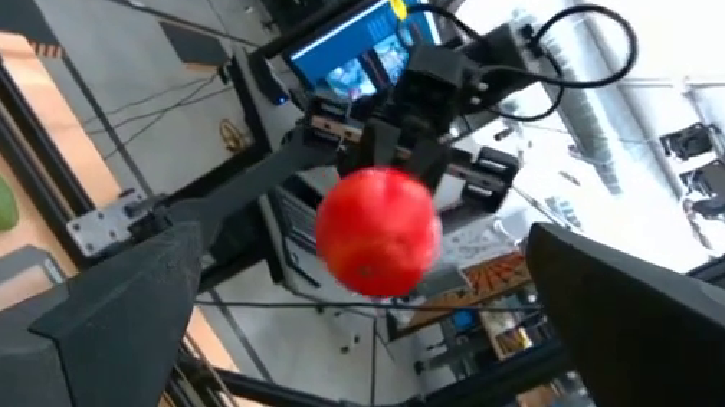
[request] depth from camera for the apple
[A] 268 millimetres
[B] 438 millimetres
[reply] A
[request] What's the minimum gripper opening that fits around the apple?
[A] 78 millimetres
[B] 167 millimetres
[reply] A
